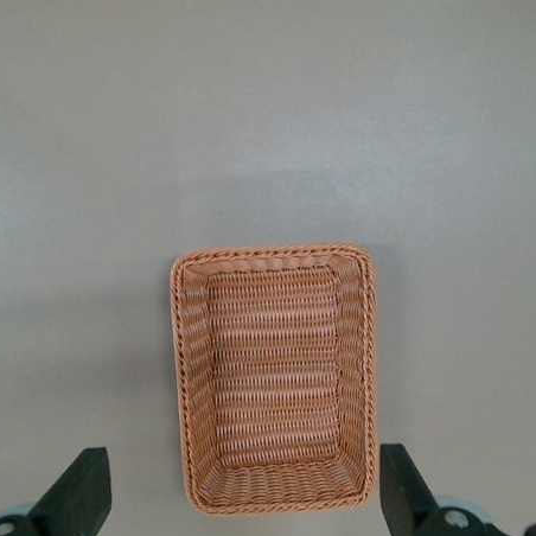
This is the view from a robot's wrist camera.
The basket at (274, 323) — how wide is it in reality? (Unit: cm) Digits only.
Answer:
24.0
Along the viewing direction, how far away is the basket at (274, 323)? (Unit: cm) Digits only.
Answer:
60.9
